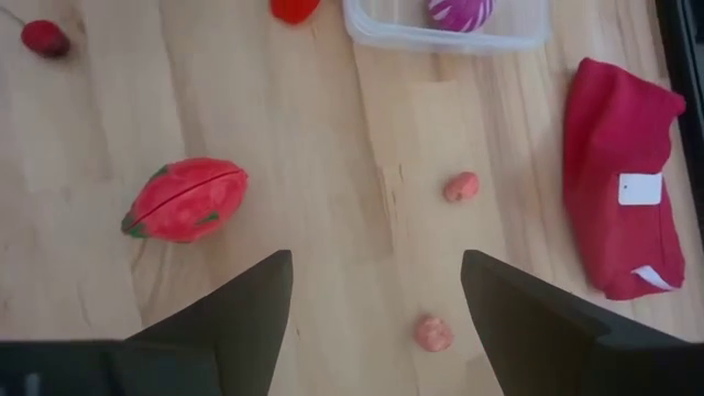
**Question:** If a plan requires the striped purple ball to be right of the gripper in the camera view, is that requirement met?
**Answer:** yes

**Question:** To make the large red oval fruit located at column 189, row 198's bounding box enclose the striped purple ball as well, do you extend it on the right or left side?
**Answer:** right

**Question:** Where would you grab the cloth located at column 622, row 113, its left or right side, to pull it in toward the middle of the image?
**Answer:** left

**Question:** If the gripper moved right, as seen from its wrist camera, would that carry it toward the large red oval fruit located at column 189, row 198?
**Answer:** no

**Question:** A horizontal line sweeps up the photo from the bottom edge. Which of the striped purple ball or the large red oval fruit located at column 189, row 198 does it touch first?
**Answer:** the large red oval fruit

